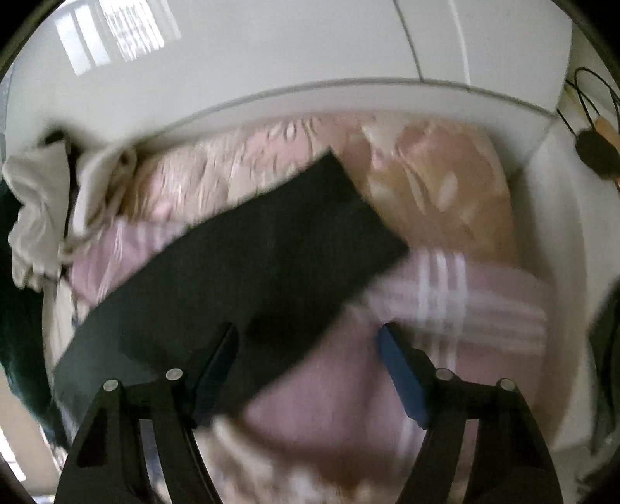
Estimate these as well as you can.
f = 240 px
(1) Out of point (131,379) and point (176,436), which is closer in?
Solution: Point (176,436)
(2) the depth at point (156,423)?
Solution: 4.4 cm
(3) What's the distance to point (173,435) from the camera position?
Solution: 4.1 cm
(4) Could you tell me how far apart point (156,423) and point (173,435) really are?
Solution: 0.8 cm
